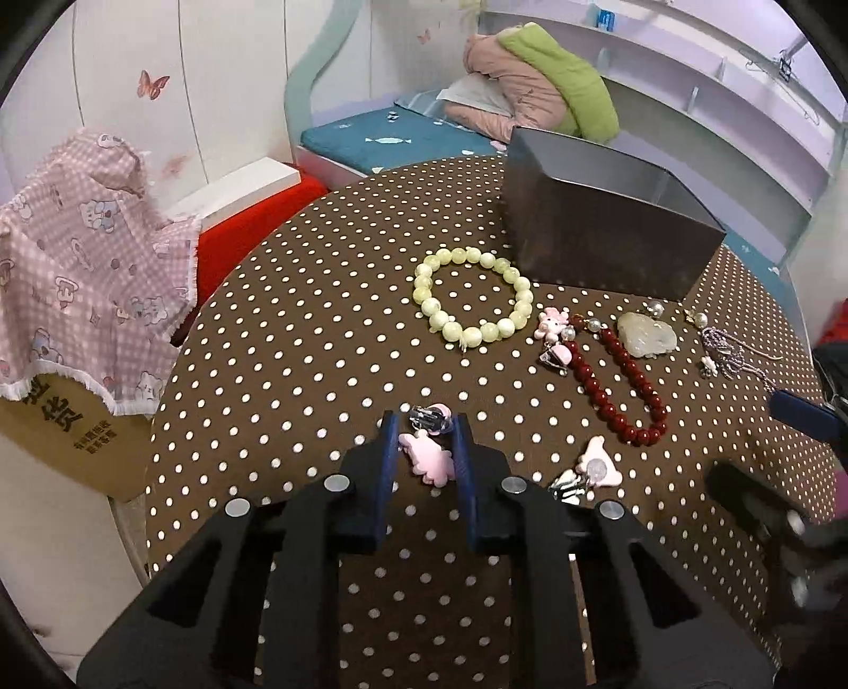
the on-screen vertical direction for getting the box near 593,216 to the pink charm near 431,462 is down
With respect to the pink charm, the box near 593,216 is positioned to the right in the frame.
